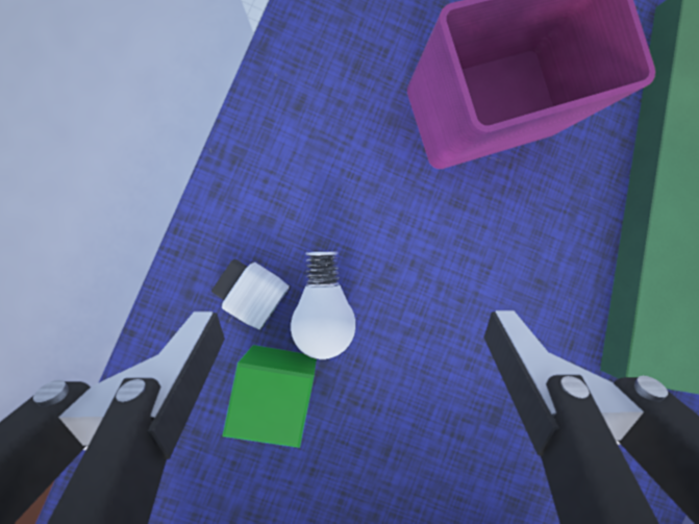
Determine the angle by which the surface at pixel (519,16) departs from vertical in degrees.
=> 0
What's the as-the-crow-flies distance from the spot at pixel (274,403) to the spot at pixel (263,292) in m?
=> 0.042
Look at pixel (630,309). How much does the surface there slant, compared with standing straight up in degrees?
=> 1
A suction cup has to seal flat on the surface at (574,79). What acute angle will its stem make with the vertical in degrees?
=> 90
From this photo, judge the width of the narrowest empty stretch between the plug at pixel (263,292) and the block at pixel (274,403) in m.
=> 0.009
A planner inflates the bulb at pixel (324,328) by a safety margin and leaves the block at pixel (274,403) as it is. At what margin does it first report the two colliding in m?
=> 0.004
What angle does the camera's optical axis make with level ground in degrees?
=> 87
